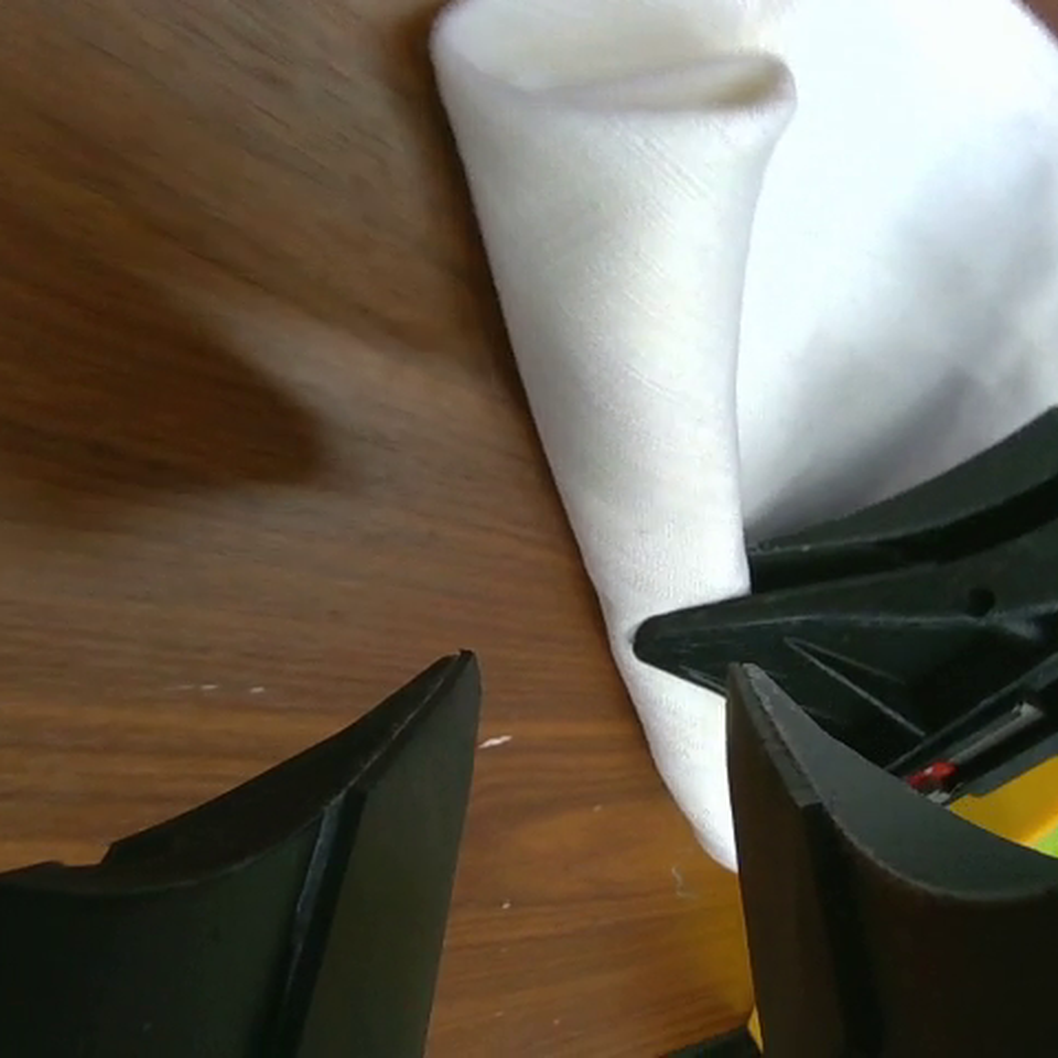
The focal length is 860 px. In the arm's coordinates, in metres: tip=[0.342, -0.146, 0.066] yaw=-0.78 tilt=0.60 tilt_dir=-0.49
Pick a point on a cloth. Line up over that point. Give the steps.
Cloth: at (812, 243)
Spot straight below the gripper: (460, 510)
Error right in the picture ≈ 0.091 m
Error up in the picture ≈ 0.042 m
Picture right, in the arm's axes = (cos(yaw), sin(yaw)) = (cos(-0.78), sin(-0.78)) = (0.711, -0.703)
Picture up, in the arm's axes = (-sin(yaw), cos(yaw)) = (0.703, 0.711)
Move = error right × picture right + error up × picture up = 0.091 × (0.711, -0.703) + 0.042 × (0.703, 0.711) = (0.094, -0.034) m
Goal = tip + move = (0.342, -0.146) + (0.094, -0.034) = (0.436, -0.180) m
Length of the move = √(0.094² + (-0.034)²) = 0.100 m
Lined up already (within 0.02 m)? 0.100 ≥ 0.02, so no
